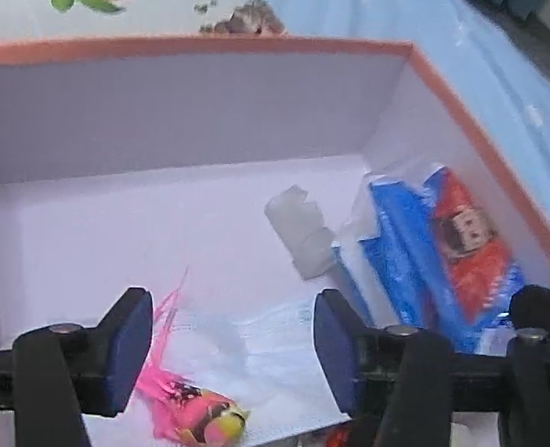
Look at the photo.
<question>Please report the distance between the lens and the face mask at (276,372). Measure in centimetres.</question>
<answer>Close to 32.9 cm.</answer>
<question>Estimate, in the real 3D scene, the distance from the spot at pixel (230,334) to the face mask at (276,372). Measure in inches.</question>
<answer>1.6 in or so.</answer>
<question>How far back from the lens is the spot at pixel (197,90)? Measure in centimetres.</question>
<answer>Roughly 37.1 cm.</answer>
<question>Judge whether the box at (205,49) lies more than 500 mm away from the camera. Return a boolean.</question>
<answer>False</answer>
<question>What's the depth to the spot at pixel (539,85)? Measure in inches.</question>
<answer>Estimated at 26.3 in.</answer>
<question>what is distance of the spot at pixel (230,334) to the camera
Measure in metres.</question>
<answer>0.355 m, roughly.</answer>
